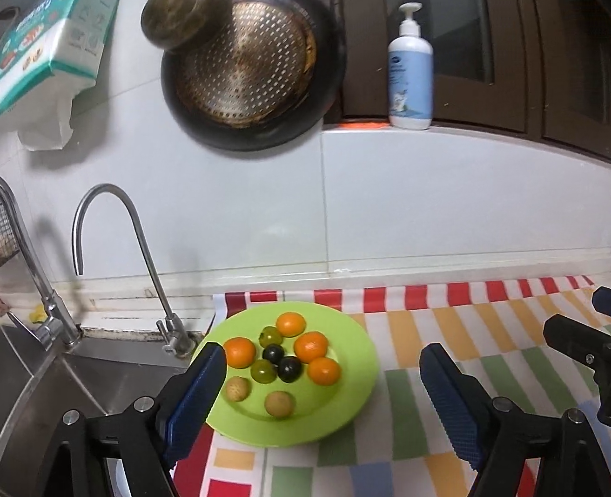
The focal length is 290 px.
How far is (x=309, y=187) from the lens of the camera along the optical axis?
37.2cm

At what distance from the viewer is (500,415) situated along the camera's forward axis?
59 millimetres

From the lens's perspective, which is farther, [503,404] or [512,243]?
[512,243]

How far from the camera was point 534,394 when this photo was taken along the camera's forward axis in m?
0.221

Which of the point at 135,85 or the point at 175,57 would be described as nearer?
the point at 175,57

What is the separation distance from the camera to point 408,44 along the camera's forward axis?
284mm

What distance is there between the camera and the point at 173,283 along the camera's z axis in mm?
434

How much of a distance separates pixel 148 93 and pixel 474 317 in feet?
1.848

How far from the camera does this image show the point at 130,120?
324 mm

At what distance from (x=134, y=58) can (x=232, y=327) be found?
16.21 inches

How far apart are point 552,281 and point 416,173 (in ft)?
1.167

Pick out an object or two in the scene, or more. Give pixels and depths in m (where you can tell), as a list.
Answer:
- lime-green plate (357, 350): 0.319 m
- soap bottle (410, 70): 0.300 m
- steel sink (24, 373)
- dark pan (252, 65): 0.263 m
- tissue pack (47, 42)

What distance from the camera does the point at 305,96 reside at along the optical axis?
0.930 feet

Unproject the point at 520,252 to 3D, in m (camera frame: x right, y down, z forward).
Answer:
(0.381, 0.000, 0.404)

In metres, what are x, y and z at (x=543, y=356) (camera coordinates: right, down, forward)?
(0.320, 0.140, 0.265)

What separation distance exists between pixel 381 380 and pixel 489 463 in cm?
26.7

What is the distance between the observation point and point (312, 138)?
343 millimetres

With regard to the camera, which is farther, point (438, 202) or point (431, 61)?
point (438, 202)
